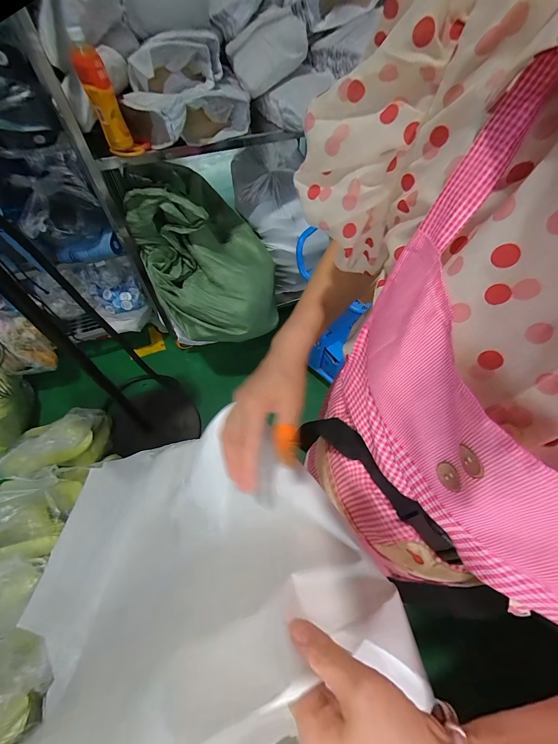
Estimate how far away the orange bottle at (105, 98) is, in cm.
80.0
